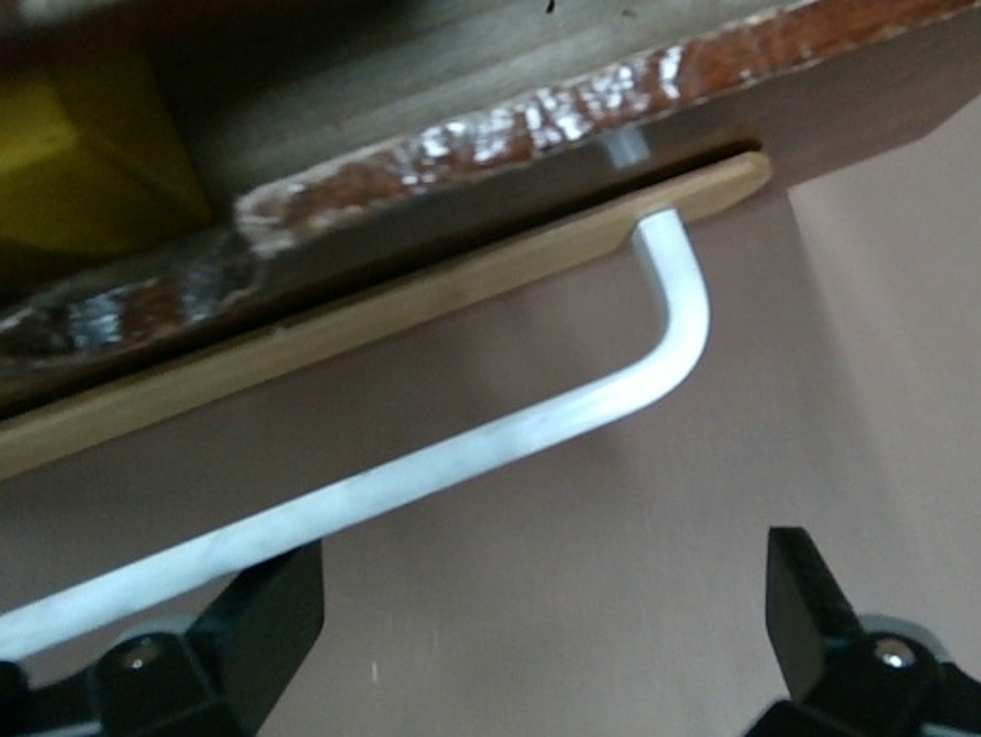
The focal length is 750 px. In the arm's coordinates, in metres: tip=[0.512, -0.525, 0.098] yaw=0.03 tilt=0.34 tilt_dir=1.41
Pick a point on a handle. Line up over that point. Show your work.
Handle: at (313, 516)
Spot straight below the gripper: (546, 531)
Error right in the picture ≈ -0.038 m
Error up in the picture ≈ 0.014 m
Picture right, in the arm's axes = (cos(yaw), sin(yaw)) = (cos(0.03), sin(0.03)) = (1.000, 0.030)
Picture up, in the arm's axes = (-sin(yaw), cos(yaw)) = (-0.030, 1.000)
Move = error right × picture right + error up × picture up = -0.038 × (1.000, 0.030) + 0.014 × (-0.030, 1.000) = (-0.038, 0.013) m
Target = tip + move = (0.512, -0.525) + (-0.038, 0.013) = (0.474, -0.512) m
Distance to move = √((-0.038)² + 0.013²) = 0.040 m
Lined up before moving (within 0.02 m)? 0.040 ≥ 0.02, so no
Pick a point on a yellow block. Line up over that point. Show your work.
Yellow block: at (80, 179)
Spot straight below the gripper: (546, 531)
Error right in the picture ≈ -0.069 m
Error up in the picture ≈ 0.064 m
Picture right, in the arm's axes = (cos(yaw), sin(yaw)) = (cos(0.03), sin(0.03)) = (1.000, 0.030)
Picture up, in the arm's axes = (-sin(yaw), cos(yaw)) = (-0.030, 1.000)
Move = error right × picture right + error up × picture up = -0.069 × (1.000, 0.030) + 0.064 × (-0.030, 1.000) = (-0.071, 0.062) m
Target = tip + move = (0.512, -0.525) + (-0.071, 0.062) = (0.441, -0.463) m
Distance to move = √((-0.071)² + 0.062²) = 0.094 m
Lined up before moving (within 0.02 m)? 0.094 ≥ 0.02, so no
